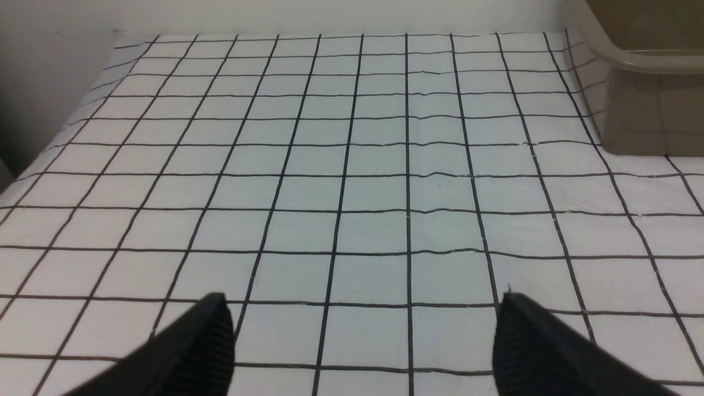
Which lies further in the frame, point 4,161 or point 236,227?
point 4,161

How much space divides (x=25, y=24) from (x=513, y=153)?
574 millimetres

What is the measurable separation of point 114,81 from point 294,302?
0.349 m

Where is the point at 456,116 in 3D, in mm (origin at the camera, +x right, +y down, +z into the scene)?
(87, -75, 423)

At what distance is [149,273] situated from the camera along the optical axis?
308 millimetres

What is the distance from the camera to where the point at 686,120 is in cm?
33.5

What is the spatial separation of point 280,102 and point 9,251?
240 millimetres

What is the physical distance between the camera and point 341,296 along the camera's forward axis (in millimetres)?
288

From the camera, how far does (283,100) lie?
45.7 centimetres

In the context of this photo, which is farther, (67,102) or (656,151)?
(67,102)

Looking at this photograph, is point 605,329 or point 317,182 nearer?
point 605,329

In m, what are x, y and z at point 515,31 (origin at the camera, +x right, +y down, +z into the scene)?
(0.173, -0.187, 0.536)

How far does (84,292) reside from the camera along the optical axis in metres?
0.299

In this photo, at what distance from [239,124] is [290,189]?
0.339ft

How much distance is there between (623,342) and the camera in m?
0.258

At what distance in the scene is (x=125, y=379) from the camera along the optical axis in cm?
7.9

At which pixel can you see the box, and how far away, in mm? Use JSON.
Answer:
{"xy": [638, 99], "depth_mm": 326}

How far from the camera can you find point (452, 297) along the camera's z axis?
11.14 inches
